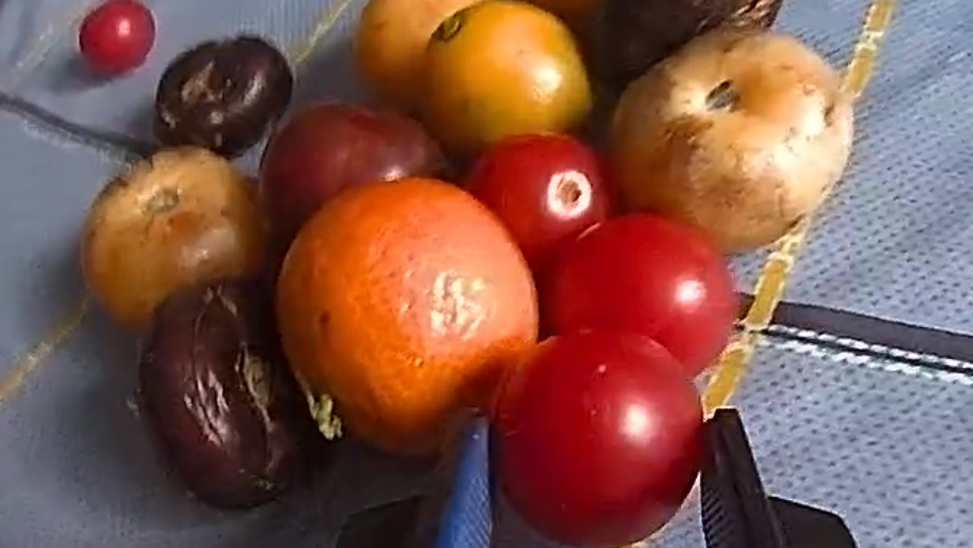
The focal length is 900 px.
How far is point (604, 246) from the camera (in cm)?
14.5
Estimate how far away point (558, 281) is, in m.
0.147
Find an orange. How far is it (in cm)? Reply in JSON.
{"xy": [404, 292], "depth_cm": 13.1}
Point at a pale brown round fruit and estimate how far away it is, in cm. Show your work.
Pixel: (735, 134)
Opposite edges: (630, 85), (837, 179)
Span in pixels = sqrt((837 - 630)^2 + (179 - 85)^2) = 227 px
Physical span: about 4.2 cm
Distance = focal length * physical span / span in pixels = 900 * 4.2 / 227 = 16.7 cm
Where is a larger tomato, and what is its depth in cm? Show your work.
Pixel: (597, 436)
Opposite edges: (493, 439), (702, 439)
Span in pixels = 702 - 493 = 209 px
Physical span: about 2.8 cm
Distance = focal length * physical span / span in pixels = 900 * 2.8 / 209 = 12.1 cm
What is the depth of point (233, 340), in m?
0.141
